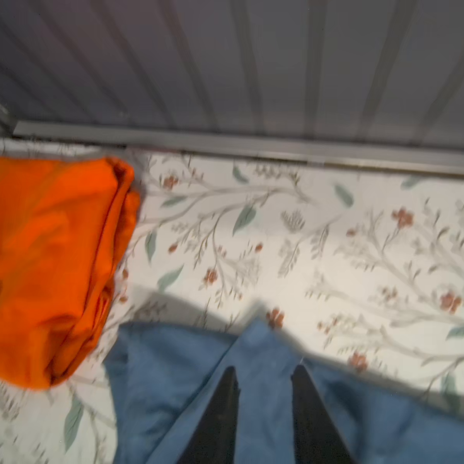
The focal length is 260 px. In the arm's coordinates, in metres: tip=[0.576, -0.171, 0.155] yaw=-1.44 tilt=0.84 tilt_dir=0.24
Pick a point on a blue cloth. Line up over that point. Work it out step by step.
Blue cloth: pixel (166, 363)
Where the gripper would land: (279, 357)
Error right in the picture ≈ -0.093 m
Error up in the picture ≈ -0.004 m
Picture right, in the arm's axes = (cos(yaw), sin(yaw)) = (cos(-1.44), sin(-1.44)) = (0.130, -0.991)
Picture up, in the arm's axes = (-sin(yaw), cos(yaw)) = (0.991, 0.130)
Move = error right × picture right + error up × picture up = -0.093 × (0.130, -0.991) + (-0.004) × (0.991, 0.130) = (-0.016, 0.092) m
Goal = tip + move = (0.576, -0.171) + (-0.016, 0.092) = (0.560, -0.079) m
Length of the move = √((-0.016)² + 0.092²) = 0.093 m
Already lined up (within 0.02 m)? 0.093 ≥ 0.02, so no
